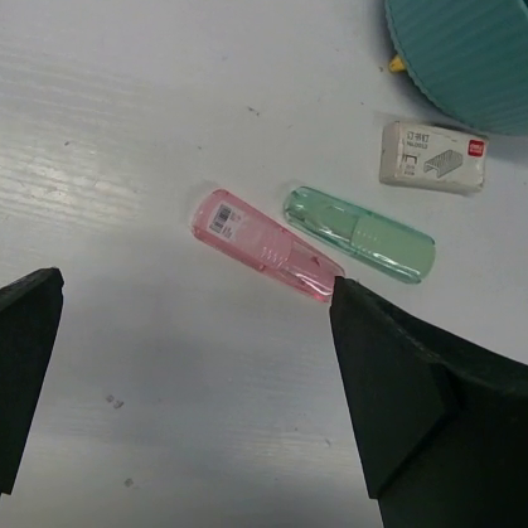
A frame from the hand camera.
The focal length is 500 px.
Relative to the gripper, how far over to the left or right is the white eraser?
118 mm right, approximately.

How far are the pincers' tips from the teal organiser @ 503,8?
It measures 156 mm.

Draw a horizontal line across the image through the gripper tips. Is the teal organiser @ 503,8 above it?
Yes.

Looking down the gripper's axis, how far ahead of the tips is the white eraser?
111 mm.

